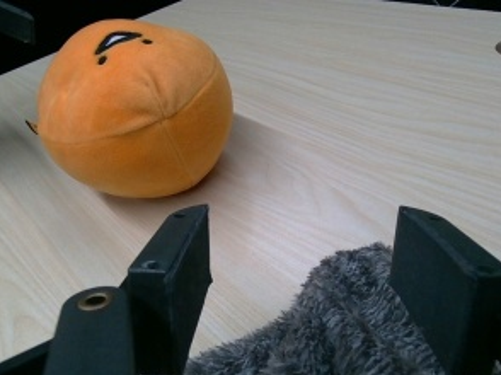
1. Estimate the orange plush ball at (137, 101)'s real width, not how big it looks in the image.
4.7 in.
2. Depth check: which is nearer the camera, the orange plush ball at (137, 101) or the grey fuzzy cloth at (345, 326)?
The grey fuzzy cloth.
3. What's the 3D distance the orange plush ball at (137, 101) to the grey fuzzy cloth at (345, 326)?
6.3 in.
